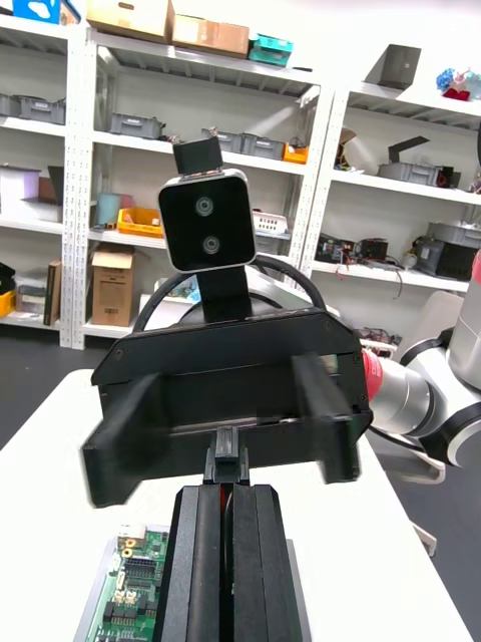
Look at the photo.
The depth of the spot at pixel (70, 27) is 1.98 m.
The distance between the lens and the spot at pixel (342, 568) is 0.57 m.
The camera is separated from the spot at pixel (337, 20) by 2.21 m.
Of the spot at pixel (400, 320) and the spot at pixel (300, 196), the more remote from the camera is the spot at pixel (400, 320).
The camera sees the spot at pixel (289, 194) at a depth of 2.70 m.
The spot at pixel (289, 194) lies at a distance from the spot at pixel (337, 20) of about 0.99 m.
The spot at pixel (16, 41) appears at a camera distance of 2.15 m.
